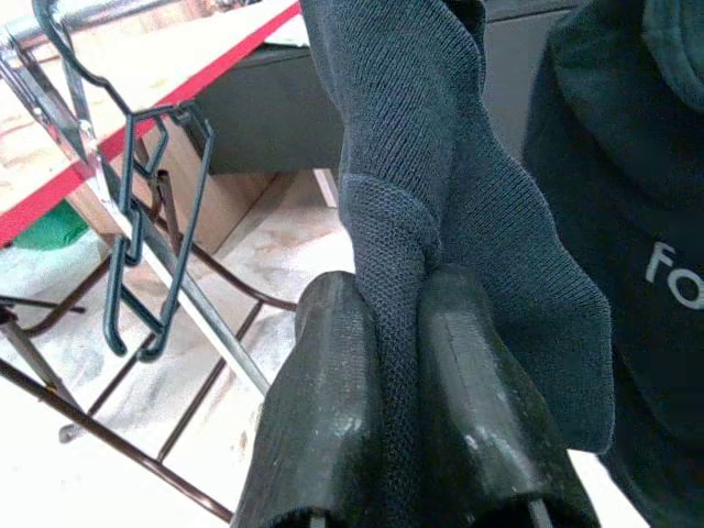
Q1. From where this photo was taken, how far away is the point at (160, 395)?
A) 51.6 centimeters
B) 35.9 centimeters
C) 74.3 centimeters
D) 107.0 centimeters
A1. D

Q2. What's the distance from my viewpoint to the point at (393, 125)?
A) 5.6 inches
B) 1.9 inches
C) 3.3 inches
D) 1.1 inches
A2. C

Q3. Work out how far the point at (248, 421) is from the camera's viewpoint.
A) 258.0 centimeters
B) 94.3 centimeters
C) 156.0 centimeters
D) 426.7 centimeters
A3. B

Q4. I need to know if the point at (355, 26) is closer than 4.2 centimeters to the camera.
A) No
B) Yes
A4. A

